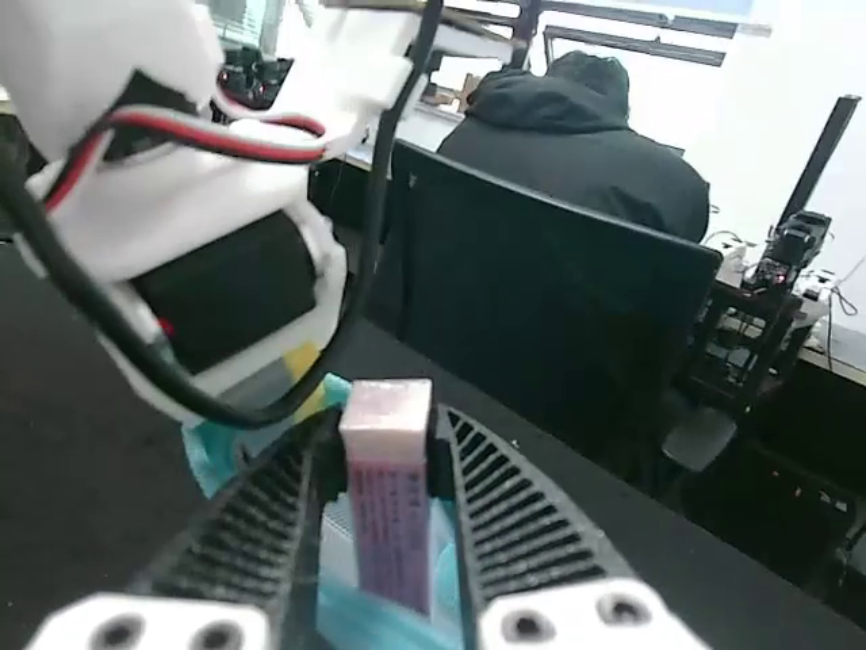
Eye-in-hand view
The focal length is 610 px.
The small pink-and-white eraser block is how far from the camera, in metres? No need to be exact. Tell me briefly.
About 0.13 m from the camera.
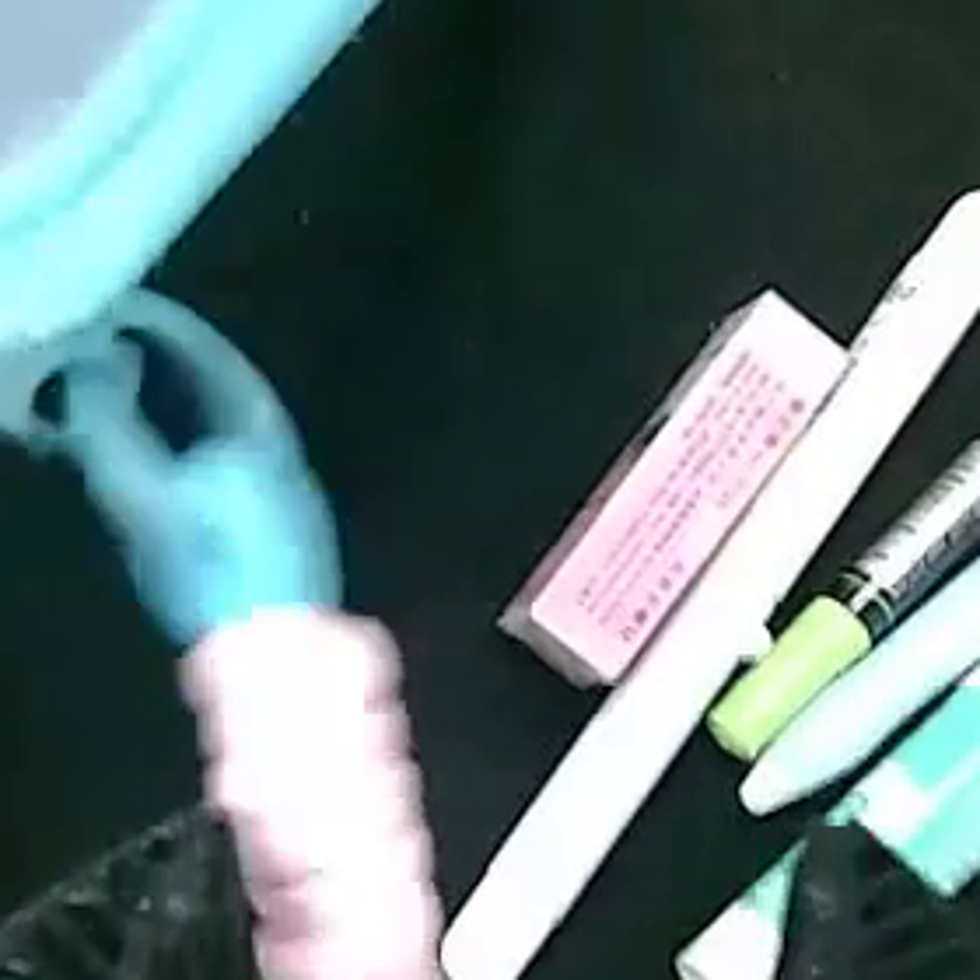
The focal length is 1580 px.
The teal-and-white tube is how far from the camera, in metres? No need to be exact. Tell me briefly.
About 0.22 m from the camera.
